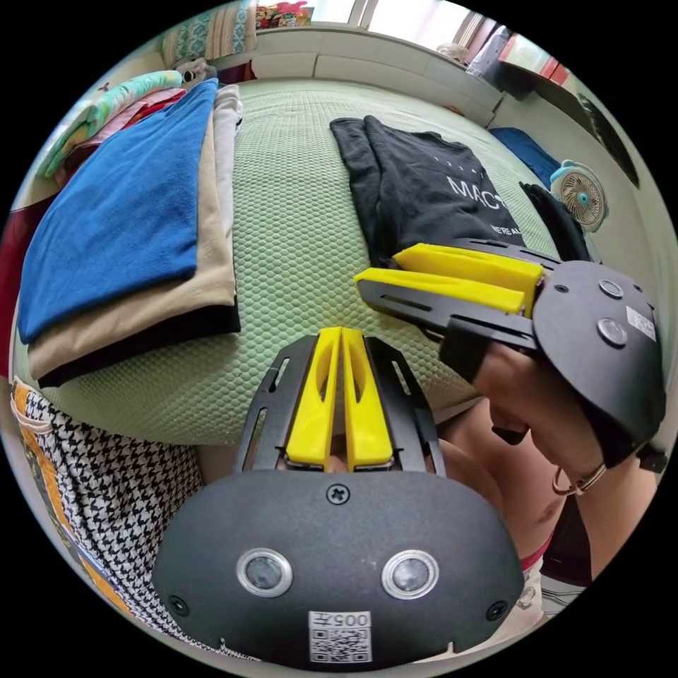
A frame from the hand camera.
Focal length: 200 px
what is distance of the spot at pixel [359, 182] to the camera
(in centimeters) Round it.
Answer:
18cm.
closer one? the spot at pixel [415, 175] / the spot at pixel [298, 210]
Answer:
The spot at pixel [298, 210].
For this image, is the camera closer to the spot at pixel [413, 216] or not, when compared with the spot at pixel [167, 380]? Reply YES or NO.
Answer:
NO.
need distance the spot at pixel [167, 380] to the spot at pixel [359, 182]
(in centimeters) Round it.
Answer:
27cm.
